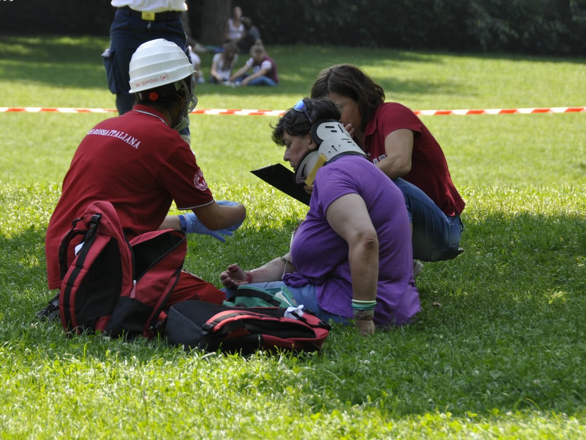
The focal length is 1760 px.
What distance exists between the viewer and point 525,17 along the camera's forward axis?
64.9 meters

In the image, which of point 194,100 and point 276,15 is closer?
point 194,100

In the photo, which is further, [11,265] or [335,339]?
[11,265]

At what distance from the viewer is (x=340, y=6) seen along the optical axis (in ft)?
214

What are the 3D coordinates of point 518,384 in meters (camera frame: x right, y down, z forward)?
(0.93, 0.68, 7.34)

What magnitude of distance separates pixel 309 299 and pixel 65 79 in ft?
113

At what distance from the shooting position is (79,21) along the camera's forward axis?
6490 centimetres

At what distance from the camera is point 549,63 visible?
56.6 metres

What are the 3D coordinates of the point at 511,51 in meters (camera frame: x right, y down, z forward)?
(8.13, -6.27, 65.80)

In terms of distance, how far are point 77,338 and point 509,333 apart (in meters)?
2.17

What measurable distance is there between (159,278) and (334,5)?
57.4m

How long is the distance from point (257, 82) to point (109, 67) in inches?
1140

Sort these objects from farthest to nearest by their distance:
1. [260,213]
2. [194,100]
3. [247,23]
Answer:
1. [247,23]
2. [260,213]
3. [194,100]

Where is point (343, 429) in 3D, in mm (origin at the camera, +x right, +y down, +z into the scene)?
(191, 784, 6618)

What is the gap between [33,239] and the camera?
13999mm

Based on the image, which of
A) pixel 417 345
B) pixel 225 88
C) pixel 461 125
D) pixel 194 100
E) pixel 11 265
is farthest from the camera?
pixel 225 88

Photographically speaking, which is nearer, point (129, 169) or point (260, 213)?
point (129, 169)

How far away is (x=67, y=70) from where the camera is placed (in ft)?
156

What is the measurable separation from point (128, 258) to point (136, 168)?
646 mm

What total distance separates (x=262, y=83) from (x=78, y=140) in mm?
16402

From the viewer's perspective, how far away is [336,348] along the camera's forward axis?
8389 millimetres

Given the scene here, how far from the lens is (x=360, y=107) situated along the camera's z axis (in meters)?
10.3

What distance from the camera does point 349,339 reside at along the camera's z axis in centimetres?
863
